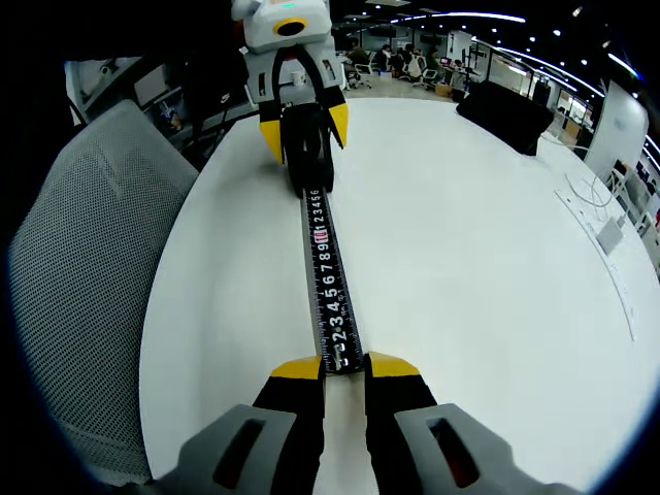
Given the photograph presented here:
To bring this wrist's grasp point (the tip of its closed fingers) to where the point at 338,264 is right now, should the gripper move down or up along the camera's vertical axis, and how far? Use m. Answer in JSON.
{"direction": "up", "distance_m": 0.054}

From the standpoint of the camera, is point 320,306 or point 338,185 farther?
point 338,185

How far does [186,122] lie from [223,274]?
1265 millimetres

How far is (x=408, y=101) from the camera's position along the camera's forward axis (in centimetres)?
45.7

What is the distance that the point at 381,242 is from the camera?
0.179m

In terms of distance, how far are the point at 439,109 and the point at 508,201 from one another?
1.219 ft

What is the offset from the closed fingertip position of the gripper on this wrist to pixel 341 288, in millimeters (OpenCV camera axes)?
(-2, -39, 20)

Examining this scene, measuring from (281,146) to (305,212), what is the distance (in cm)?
7.7

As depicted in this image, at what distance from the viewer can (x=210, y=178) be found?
271 millimetres

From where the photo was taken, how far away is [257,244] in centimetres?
18.5

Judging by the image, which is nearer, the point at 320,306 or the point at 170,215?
the point at 320,306

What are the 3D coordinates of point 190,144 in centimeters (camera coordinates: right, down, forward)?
(-93.3, -68.3, 102.1)

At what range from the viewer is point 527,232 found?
0.177 metres

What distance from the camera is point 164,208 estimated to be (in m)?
0.236

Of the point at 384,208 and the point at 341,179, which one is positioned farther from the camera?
the point at 341,179

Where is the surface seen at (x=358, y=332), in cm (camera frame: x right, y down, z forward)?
(1.3, 5.1, 13.6)

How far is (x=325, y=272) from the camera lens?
0.153m

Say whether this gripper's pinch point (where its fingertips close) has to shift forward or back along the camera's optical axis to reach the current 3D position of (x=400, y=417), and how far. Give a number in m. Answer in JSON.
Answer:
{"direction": "back", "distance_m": 0.074}

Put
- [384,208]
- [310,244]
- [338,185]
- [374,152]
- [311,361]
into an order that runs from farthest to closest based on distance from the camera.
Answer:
1. [374,152]
2. [338,185]
3. [384,208]
4. [310,244]
5. [311,361]

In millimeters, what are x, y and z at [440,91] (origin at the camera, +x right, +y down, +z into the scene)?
(1961, -3118, 3017)

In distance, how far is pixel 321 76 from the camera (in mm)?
161

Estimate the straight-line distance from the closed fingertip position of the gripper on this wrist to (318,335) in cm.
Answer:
2.1

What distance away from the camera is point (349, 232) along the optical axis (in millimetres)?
187

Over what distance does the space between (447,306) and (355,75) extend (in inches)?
181.71

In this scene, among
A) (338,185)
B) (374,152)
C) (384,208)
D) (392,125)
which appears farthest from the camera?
(392,125)

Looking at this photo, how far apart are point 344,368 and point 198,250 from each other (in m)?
0.176

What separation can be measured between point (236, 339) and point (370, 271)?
11.1 centimetres
